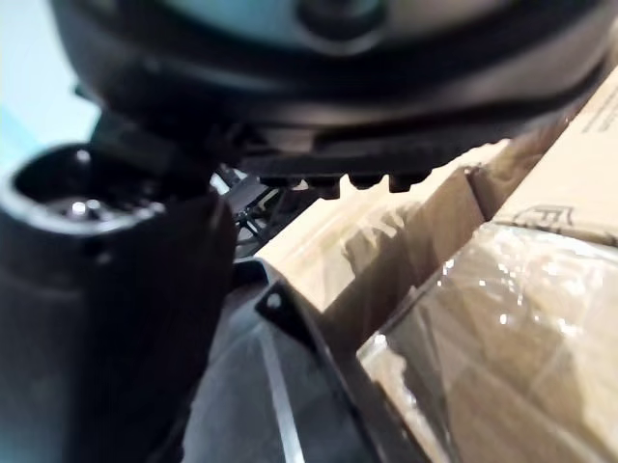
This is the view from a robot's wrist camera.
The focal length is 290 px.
Estimate the camera's range to the spot at pixel (215, 213). I need it in cm. Digits only.

5.7

Estimate the camera's range to the spot at pixel (149, 88). I need it in cm. Digits only.

4.8

Estimate the camera's range to the spot at pixel (264, 374). I need it in cm. Digits only.

12.0

Estimate the camera's range to the spot at pixel (182, 352). I need it in cm. Digits only.

5.3

Estimate the camera's range to the spot at pixel (216, 339). I need it in cm. Digits only.

15.2

Estimate the camera's range to the spot at pixel (117, 142). I need it in cm. Digits only.

5.1

Report the depth value at the spot at pixel (112, 183). I need it in cm. Digits only.

5.0

